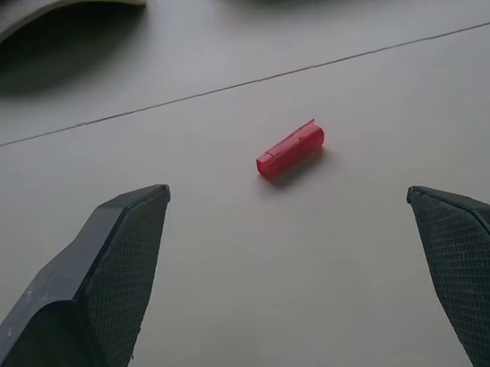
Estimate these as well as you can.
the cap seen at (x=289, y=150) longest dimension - 1.4 inches
